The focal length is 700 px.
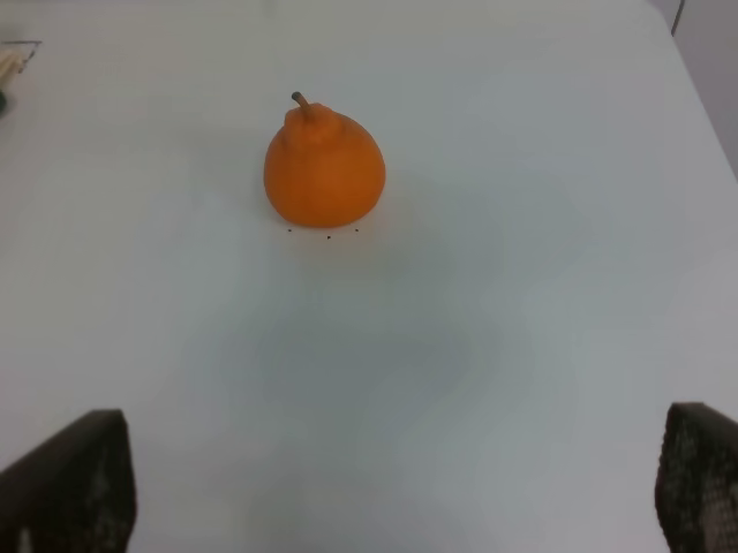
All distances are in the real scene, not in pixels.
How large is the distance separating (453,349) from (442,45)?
332 millimetres

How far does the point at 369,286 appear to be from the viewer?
18.22 inches

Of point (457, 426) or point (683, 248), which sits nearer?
point (457, 426)

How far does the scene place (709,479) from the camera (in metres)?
0.113

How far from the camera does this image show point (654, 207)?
1.693 feet

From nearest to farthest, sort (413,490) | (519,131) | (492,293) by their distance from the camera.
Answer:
(413,490), (492,293), (519,131)

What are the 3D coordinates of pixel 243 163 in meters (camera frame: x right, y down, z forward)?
(-0.097, -0.087, 0.536)

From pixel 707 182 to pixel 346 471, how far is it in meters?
0.356

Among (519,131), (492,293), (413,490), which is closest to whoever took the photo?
(413,490)

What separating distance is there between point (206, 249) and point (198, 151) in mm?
102

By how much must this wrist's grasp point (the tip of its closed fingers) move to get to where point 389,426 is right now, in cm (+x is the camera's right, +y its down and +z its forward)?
(0.8, 5.5, 27.9)

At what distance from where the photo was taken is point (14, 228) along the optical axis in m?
0.486

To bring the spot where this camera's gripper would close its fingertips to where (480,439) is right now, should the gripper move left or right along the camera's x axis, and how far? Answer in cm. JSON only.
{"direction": "right", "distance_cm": 5.9}

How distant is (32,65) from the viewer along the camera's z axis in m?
0.604

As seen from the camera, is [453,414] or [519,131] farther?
[519,131]

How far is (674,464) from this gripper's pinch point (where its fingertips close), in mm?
52

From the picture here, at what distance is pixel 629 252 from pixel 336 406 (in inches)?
9.16

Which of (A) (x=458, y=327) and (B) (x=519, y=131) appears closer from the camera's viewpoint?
(A) (x=458, y=327)

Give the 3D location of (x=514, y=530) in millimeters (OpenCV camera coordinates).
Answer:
(74, 131, 366)

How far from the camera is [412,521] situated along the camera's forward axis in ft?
1.201

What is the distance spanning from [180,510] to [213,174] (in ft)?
0.840

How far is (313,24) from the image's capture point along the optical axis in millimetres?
659

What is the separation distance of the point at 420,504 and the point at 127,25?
0.510m

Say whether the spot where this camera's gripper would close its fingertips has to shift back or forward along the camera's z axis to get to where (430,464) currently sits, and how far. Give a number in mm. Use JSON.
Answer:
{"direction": "forward", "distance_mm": 266}

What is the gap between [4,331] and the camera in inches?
17.04

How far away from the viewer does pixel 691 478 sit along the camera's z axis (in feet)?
0.391

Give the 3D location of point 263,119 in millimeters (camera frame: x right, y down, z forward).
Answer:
(-87, -128, 570)
